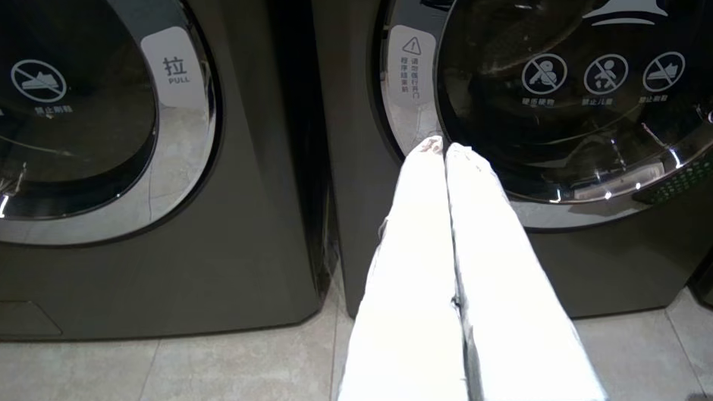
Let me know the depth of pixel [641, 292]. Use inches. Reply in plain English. The distance between the lens and pixel [641, 292] is 35.5 in.
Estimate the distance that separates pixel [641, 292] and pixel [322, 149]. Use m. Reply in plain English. The distance separating pixel [641, 292] and pixel [322, 149] is roughly 0.651 m.
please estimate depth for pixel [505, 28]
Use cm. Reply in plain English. The distance from the camera to pixel [505, 28] is 53.5 cm.
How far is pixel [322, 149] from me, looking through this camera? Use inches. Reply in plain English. The distance between the lens and pixel [322, 149] is 32.0 in.
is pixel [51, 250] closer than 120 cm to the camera yes
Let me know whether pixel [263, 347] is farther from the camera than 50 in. no
